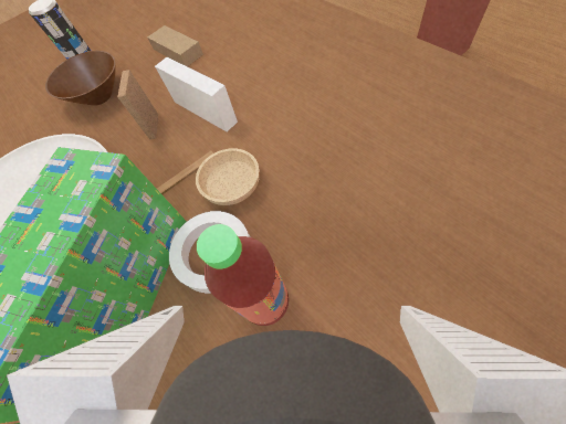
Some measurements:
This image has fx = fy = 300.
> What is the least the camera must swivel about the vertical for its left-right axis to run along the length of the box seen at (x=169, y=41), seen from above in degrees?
41°.
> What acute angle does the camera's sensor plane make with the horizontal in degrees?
29°.
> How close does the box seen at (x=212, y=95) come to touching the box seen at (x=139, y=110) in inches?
1.6 inches.
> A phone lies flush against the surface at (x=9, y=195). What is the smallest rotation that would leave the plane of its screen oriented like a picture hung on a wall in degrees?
90°.
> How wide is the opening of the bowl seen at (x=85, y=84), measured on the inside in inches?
5.2 inches.
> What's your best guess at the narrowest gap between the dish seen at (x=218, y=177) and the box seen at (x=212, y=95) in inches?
2.5 inches.
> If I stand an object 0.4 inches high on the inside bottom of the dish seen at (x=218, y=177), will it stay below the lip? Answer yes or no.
Yes.
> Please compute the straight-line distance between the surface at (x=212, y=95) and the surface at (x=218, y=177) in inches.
5.0 inches.
